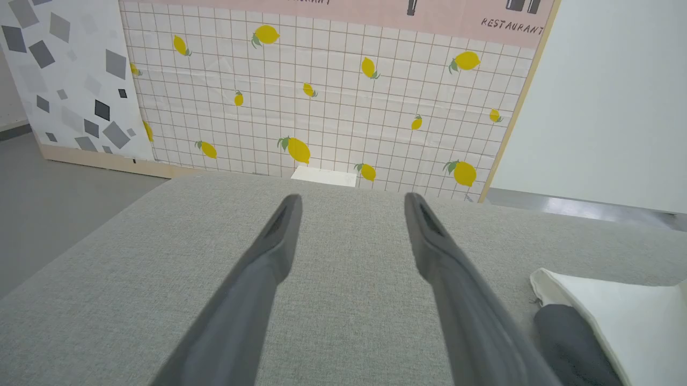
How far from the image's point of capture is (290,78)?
33.18 inches

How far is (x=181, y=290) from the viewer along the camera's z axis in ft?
0.790

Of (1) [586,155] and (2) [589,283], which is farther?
(1) [586,155]

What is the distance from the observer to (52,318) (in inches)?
8.01

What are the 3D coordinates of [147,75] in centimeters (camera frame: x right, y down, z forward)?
(-66.0, -37.0, 88.1)

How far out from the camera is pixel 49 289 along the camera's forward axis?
0.226 metres

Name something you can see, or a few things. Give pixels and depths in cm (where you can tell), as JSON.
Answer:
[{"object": "lemon-print panel", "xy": [322, 96], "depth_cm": 86.1}, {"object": "garment", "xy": [616, 311]}]

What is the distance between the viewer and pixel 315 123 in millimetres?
905

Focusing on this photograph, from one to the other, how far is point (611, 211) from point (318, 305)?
150.9cm

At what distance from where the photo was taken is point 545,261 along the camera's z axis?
31.4cm

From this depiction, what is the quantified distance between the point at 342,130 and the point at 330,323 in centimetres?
75.0

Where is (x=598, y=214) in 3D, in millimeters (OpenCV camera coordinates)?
(1141, 138, 1122)

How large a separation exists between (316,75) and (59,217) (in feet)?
3.256

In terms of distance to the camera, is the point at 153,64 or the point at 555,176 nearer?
the point at 153,64

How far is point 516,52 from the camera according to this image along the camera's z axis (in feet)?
2.441

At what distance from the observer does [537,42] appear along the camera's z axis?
72.8 centimetres

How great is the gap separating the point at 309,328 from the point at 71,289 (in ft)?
0.730

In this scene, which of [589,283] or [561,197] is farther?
[561,197]
